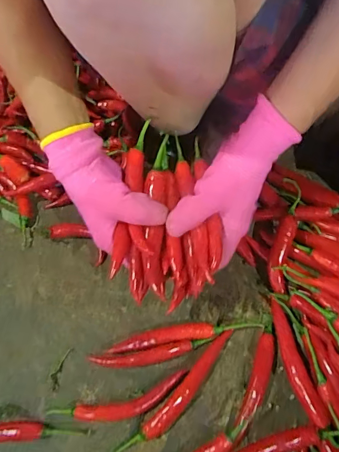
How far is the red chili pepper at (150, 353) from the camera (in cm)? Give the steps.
Opposite edges: (89, 360), (211, 340)
True size ≈ 14.4 cm
Apparent size = √((211 - 89)² + (360 - 340)²) = 124 px
Focal length ≈ 390 px
Depth = focal length · true size / apparent size = 390 · 14.4 / 124 = 45.3 cm
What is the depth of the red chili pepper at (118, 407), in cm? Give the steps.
Opposite edges: (48, 413), (188, 370)
True size ≈ 16.2 cm
Apparent size = √((188 - 48)² + (413 - 370)²) = 146 px
Depth = focal length · true size / apparent size = 390 · 16.2 / 146 = 43.3 cm
